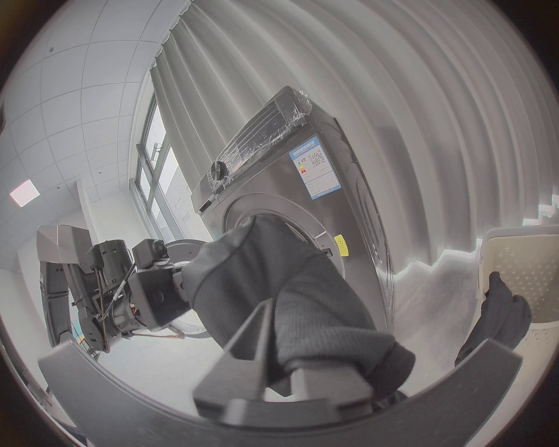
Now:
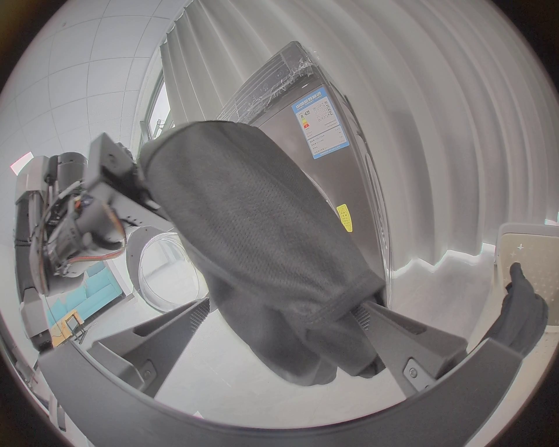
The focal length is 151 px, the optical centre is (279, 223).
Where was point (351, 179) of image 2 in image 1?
[344, 214]
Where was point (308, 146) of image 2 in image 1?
[306, 188]
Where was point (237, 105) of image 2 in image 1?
[239, 148]
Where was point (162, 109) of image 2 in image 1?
[158, 133]
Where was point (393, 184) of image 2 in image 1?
[386, 196]
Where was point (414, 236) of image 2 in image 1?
[410, 241]
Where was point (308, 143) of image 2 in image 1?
[306, 185]
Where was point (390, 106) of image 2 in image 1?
[377, 123]
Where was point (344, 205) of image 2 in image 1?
[340, 235]
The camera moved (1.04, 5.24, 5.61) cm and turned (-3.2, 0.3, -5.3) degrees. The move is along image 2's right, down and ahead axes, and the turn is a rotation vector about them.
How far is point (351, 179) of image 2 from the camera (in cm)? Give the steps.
In image 1: (344, 214)
Lens distortion: too large to triangulate
Depth ≈ 23.3 cm
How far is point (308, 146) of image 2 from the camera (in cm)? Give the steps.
In image 1: (306, 188)
Lens distortion: too large to triangulate
Depth ≈ 25.0 cm
